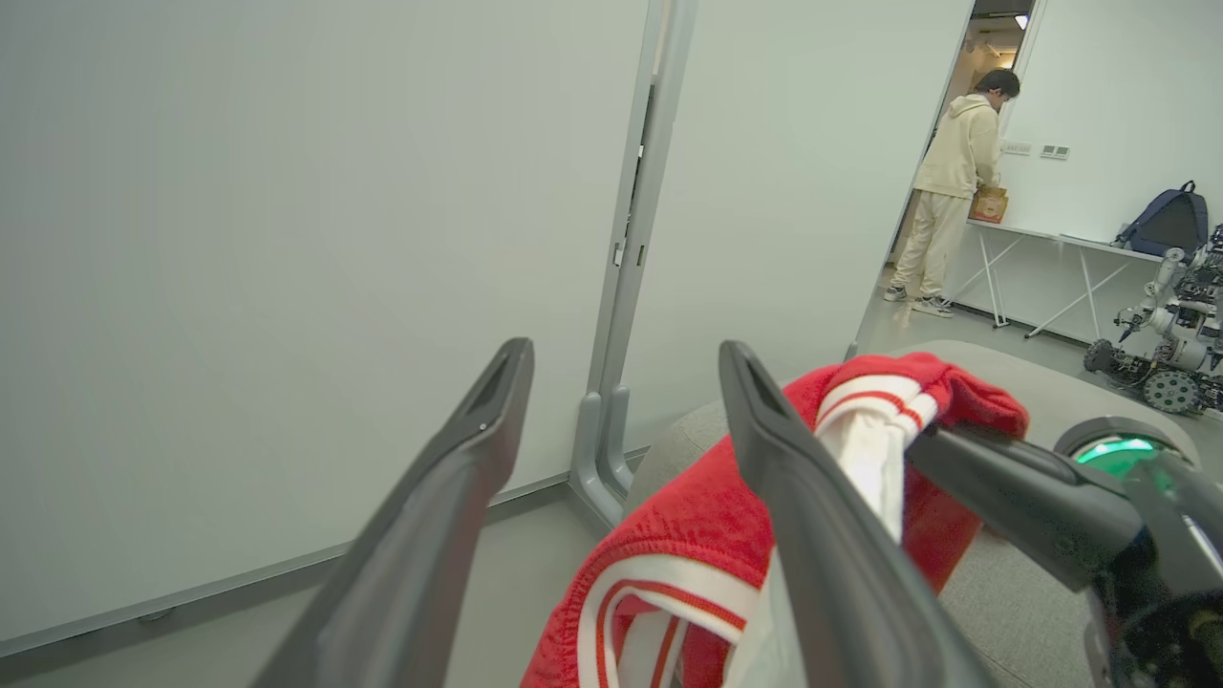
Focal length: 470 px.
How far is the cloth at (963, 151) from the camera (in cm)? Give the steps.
True span: about 62.3 cm
Edges: (954, 196), (975, 94)
Span in the image = sqrt((975 - 954)^2 + (196 - 94)^2) = 104 px
Distance = focal length * true span / span in the image = 470 * 62.3 / 104 = 281.5 cm
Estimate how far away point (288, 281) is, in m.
0.470
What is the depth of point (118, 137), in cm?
35.3
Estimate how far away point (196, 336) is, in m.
0.437
